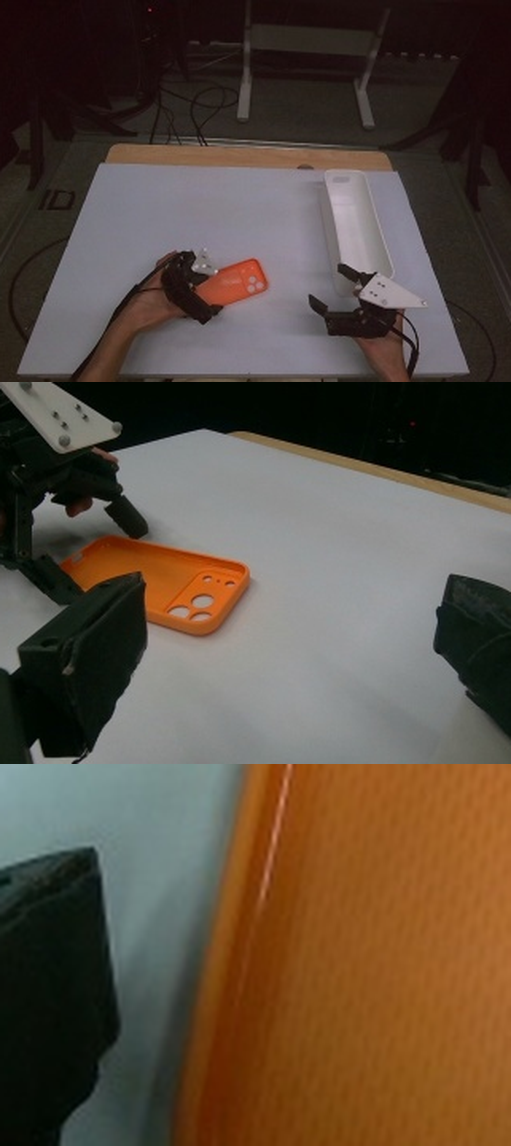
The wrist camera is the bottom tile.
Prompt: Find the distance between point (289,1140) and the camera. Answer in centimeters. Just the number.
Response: 9.5

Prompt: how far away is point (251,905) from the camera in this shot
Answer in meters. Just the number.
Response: 0.098

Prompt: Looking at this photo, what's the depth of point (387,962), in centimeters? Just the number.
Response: 9.6

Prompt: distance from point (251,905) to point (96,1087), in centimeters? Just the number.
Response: 2.7

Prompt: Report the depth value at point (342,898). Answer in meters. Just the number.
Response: 0.097

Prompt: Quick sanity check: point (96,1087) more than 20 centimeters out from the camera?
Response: no

